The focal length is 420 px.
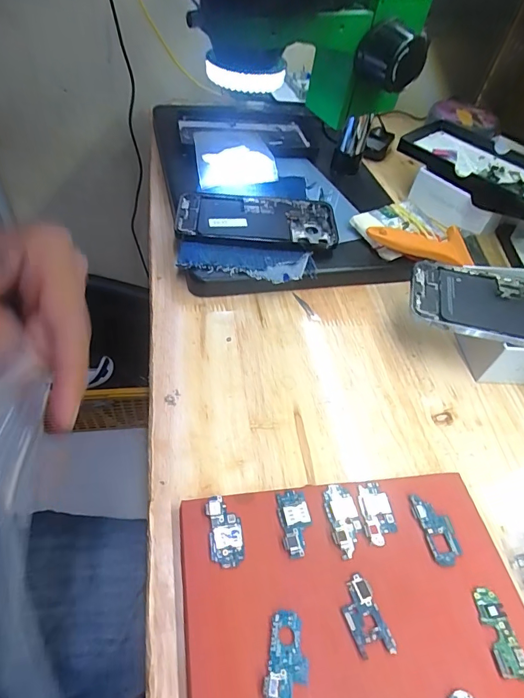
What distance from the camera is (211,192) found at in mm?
439

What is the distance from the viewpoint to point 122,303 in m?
0.930

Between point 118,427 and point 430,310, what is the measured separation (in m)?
0.854

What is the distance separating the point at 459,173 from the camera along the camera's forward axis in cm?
47.3

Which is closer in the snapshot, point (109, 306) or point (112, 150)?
point (112, 150)

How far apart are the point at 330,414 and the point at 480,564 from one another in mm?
131

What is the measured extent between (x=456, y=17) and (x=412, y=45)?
1.009 feet

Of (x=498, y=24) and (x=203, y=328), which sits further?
(x=498, y=24)

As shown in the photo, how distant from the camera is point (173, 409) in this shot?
12.17 inches

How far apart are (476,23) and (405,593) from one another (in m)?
0.695

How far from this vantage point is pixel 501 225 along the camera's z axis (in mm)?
500

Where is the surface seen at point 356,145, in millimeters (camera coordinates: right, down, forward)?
(106, -233, 489)

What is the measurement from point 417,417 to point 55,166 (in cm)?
84.8

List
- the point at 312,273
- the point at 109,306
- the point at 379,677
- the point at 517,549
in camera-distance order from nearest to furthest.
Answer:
the point at 379,677
the point at 517,549
the point at 312,273
the point at 109,306

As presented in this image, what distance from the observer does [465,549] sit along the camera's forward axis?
0.870 feet

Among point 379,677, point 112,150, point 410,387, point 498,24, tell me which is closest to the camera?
point 379,677

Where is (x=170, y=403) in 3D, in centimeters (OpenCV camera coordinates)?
(-6.9, 4.1, 31.1)

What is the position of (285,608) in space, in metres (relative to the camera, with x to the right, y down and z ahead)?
(0.013, 0.144, 0.231)

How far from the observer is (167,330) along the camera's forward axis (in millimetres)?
357

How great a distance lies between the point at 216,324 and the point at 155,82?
617mm

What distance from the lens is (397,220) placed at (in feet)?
1.429

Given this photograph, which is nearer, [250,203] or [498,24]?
[250,203]

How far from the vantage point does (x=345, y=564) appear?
0.819 ft
